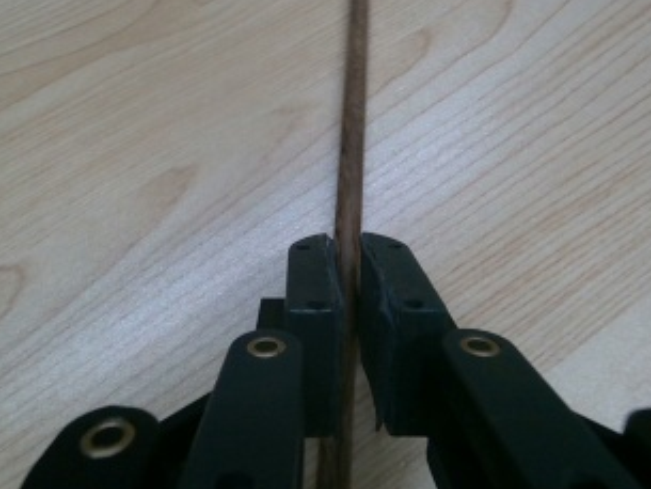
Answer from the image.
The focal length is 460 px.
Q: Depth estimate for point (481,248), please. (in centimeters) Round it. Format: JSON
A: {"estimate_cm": 12}
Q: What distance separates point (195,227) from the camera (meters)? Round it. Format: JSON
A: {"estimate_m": 0.12}
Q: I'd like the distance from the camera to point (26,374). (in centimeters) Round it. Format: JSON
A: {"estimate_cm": 10}
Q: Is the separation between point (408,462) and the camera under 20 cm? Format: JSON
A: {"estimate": true}
